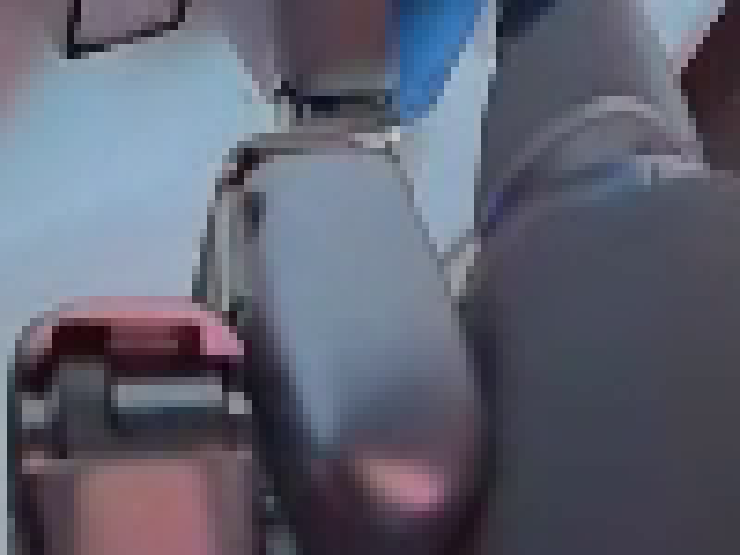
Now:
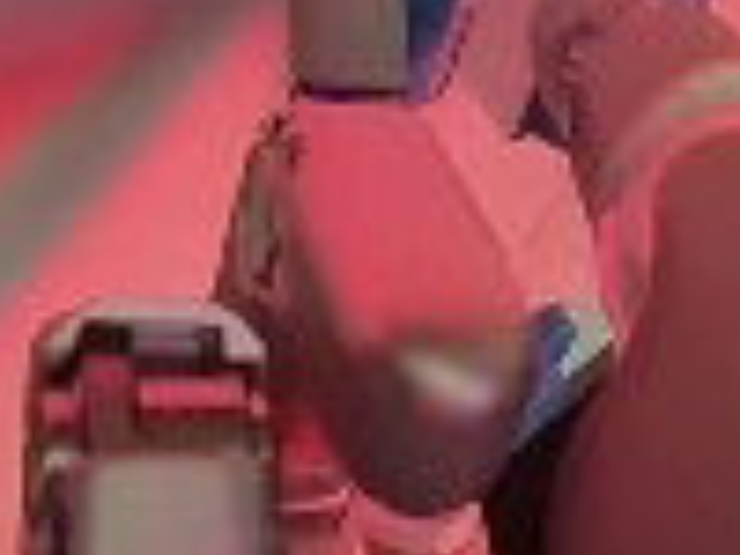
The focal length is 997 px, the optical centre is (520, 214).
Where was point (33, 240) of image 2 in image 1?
out of view
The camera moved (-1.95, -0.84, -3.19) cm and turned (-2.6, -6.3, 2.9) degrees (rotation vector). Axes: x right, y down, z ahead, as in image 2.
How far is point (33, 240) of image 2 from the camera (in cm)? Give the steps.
In image 1: out of view, so can't triangulate
Depth by eye ~ 13.3 cm
